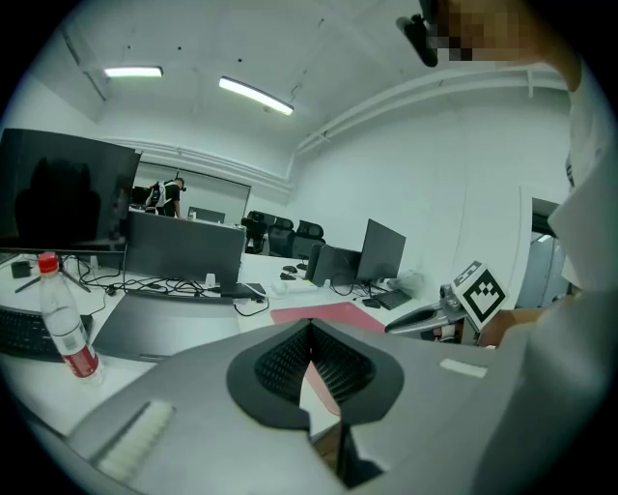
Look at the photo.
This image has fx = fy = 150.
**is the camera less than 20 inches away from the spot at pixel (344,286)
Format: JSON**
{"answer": false}

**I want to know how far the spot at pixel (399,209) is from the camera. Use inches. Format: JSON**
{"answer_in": 55.5}

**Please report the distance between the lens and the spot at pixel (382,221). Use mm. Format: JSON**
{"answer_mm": 1570}

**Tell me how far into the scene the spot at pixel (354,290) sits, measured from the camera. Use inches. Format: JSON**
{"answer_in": 36.4}

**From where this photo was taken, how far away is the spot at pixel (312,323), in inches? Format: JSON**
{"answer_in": 3.9}

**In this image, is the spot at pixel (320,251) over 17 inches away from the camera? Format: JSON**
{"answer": true}

